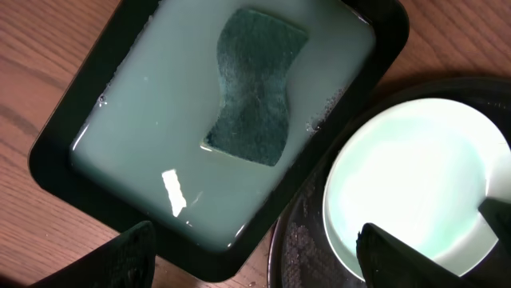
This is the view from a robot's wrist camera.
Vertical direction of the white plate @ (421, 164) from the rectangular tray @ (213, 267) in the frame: up
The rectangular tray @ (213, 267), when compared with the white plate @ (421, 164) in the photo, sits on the left.
